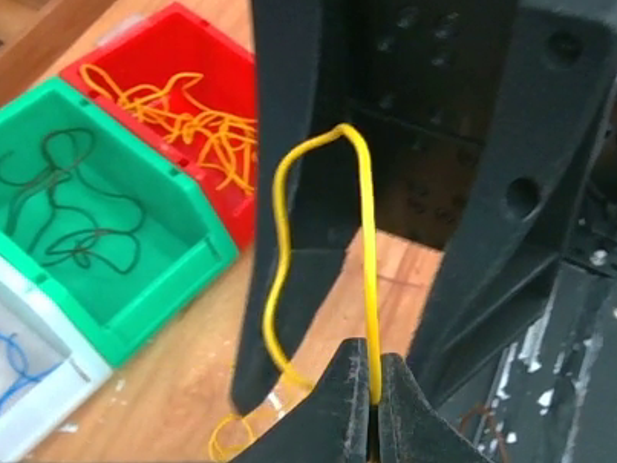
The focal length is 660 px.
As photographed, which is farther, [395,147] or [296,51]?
[395,147]

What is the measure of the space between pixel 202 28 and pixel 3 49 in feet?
0.515

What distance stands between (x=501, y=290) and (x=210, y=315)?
1.176 ft

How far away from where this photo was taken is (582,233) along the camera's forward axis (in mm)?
558

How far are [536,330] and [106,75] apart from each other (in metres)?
0.390

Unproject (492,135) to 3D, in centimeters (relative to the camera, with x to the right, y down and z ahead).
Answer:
(4.0, -2.1, 14.2)

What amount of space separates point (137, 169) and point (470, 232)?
1.252ft

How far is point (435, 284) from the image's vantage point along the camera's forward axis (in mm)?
154

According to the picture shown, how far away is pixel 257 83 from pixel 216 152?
0.382 meters

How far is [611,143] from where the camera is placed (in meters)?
0.533

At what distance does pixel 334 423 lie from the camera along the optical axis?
0.095m

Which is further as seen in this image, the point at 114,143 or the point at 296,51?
the point at 114,143

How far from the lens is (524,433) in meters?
0.469

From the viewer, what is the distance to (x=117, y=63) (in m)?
0.537

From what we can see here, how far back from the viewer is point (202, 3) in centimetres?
67.6

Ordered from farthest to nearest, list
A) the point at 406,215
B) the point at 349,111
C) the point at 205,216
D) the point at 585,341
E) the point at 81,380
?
the point at 585,341 > the point at 205,216 > the point at 81,380 > the point at 406,215 > the point at 349,111

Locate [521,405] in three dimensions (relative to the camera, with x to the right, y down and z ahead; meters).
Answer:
(0.162, 0.132, 0.481)

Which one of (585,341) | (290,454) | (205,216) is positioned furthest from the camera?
(585,341)

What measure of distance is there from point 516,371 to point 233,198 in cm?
25.8

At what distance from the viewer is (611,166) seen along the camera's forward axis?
1.790 ft

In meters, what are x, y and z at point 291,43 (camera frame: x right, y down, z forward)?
(-0.003, -0.043, 0.158)

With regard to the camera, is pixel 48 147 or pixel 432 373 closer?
pixel 432 373

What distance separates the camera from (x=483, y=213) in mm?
147
